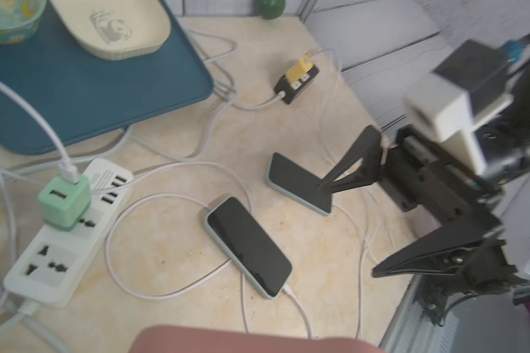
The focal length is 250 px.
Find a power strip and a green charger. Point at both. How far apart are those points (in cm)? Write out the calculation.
Power strip: pixel (43, 277), depth ≈ 23.2 cm
Green charger: pixel (63, 198), depth ≈ 22.2 cm
Difference in the image plane ≈ 7.3 cm
Depth difference = 23.2 - 22.2 = 1.0 cm
Total distance = √(difference in the image plane² + depth difference²) = √(7.3² + 1.0²) = 7.4 cm
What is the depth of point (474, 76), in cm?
14.2
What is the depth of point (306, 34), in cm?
71.7
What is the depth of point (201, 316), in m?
0.311
